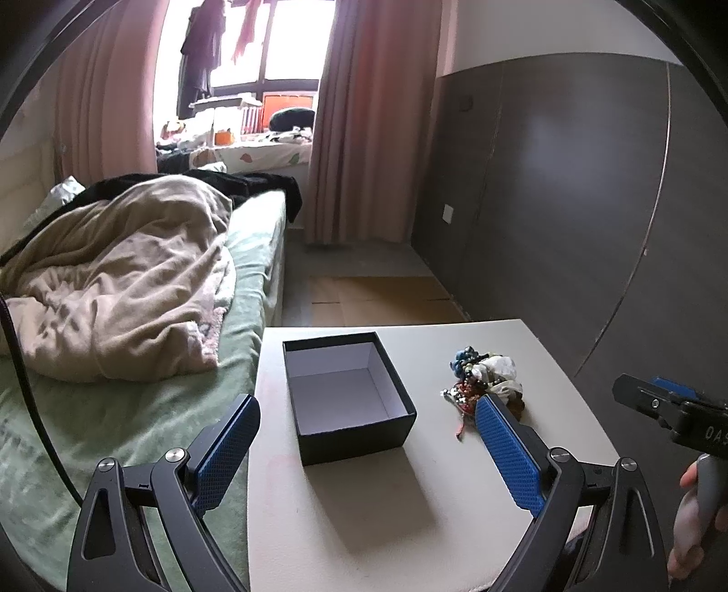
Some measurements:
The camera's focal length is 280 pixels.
Quick one: depth of pixel [571, 166]? 1.9 feet
what is distance between pixel [422, 196] and pixel [248, 111] 5.2 feet
Depth to pixel [361, 254], please. 5.4 feet
